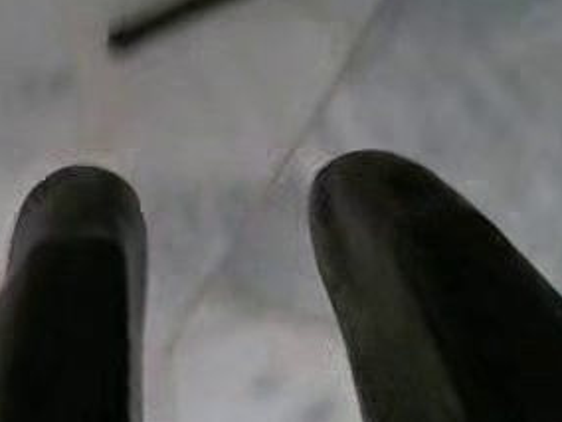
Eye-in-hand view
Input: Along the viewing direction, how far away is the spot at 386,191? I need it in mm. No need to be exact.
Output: ~89 mm
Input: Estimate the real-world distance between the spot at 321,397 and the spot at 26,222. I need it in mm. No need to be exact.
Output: ~617 mm
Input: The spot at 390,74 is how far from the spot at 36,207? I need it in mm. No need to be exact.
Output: ~642 mm
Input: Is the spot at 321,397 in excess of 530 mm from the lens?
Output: yes
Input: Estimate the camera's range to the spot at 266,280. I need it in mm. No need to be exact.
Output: ~682 mm
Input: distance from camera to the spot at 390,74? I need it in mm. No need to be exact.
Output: ~716 mm
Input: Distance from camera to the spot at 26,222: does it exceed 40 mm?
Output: yes
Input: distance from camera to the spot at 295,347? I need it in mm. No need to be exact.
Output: ~686 mm
